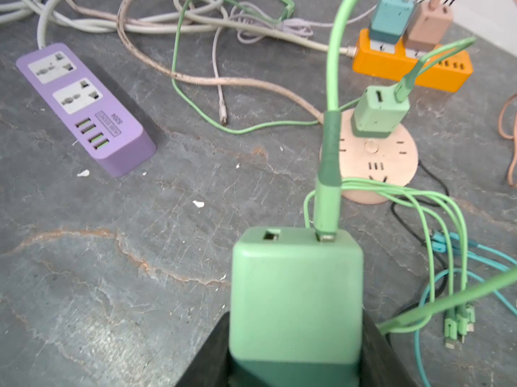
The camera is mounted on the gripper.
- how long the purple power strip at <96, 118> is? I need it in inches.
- 6.5 in
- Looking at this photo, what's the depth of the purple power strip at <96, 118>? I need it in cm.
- 22.6 cm
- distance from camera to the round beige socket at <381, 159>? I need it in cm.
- 24.4 cm
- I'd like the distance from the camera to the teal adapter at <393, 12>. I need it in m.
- 0.291 m
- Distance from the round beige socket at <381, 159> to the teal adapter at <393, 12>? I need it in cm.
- 18.4 cm
